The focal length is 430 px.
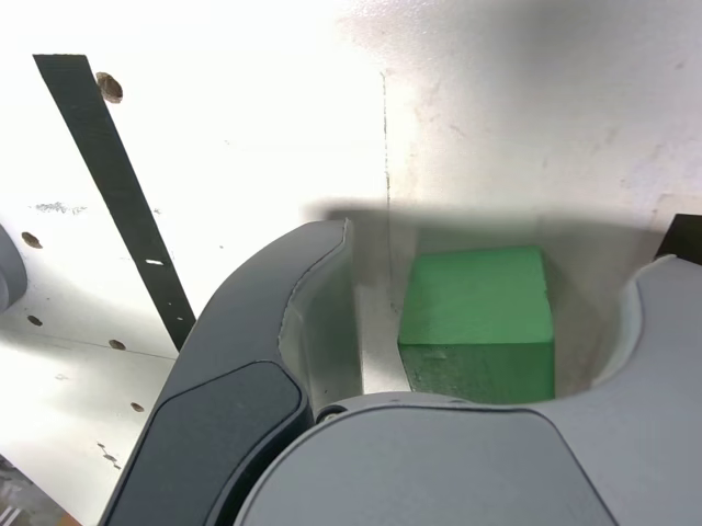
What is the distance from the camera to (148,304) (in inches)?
7.91

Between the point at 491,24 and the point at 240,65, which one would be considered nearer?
the point at 491,24

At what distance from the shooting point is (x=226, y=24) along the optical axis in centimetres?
11.3

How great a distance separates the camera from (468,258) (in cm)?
13.6

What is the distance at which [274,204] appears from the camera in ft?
0.482

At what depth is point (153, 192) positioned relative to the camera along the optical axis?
156mm

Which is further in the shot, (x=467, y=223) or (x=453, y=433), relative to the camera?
(x=467, y=223)

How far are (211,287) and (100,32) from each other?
9.9 cm

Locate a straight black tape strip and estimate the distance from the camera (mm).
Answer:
(111,186), 160 mm

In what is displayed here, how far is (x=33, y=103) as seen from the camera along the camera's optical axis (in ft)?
0.474

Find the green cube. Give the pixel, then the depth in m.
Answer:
(476, 311), 0.118 m

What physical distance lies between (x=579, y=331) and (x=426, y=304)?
6.4cm

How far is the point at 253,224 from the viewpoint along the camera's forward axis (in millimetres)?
154

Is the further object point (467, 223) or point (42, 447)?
point (42, 447)

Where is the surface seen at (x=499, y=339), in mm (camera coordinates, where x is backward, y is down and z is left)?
(-108, 19, -38)

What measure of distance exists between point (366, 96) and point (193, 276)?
108mm

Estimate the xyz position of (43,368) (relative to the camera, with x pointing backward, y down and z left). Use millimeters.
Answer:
(-275, 68, 198)

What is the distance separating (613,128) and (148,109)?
0.440 feet

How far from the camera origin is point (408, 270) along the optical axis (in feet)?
0.495
